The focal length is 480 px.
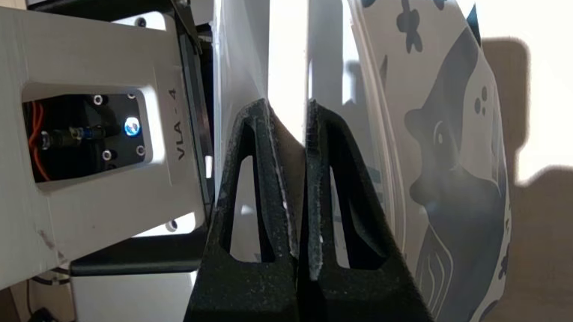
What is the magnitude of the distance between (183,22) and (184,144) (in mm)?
114

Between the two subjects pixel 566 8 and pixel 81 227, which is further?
pixel 81 227

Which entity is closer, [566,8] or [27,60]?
[566,8]

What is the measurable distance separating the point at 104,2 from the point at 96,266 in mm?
245

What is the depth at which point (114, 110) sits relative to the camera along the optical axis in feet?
1.46

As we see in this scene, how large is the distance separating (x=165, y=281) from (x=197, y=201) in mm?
76

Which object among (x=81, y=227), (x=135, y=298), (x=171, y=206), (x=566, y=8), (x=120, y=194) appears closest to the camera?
(x=566, y=8)

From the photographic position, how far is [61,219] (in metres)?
0.26

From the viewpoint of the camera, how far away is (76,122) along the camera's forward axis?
438 millimetres

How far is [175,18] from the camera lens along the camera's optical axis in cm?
41.9

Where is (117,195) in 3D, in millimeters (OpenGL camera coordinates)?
(-111, -23, -313)

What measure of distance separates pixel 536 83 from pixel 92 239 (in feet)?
0.80

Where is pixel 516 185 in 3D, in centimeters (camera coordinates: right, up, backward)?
(9.4, -1.0, -20.7)

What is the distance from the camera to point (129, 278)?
432mm

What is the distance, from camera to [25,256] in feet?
0.76

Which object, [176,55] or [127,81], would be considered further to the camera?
[176,55]

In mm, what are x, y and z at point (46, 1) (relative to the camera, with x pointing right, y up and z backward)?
(-222, 148, -423)

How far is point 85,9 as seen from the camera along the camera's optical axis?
424mm

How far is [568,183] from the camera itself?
0.658ft

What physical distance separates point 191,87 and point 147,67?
64mm

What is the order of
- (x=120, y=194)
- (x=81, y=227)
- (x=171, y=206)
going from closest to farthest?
(x=81, y=227) → (x=120, y=194) → (x=171, y=206)

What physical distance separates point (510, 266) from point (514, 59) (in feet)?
0.28

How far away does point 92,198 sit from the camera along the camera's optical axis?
0.940ft
